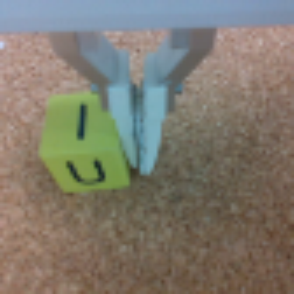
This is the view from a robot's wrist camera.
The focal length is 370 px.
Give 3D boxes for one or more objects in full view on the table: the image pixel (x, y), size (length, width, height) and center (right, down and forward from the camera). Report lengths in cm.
yellow-green letter cube: [82, 148]; [4.1, 3.8, 2.8]; [-2.9, -0.1, 18.4] cm

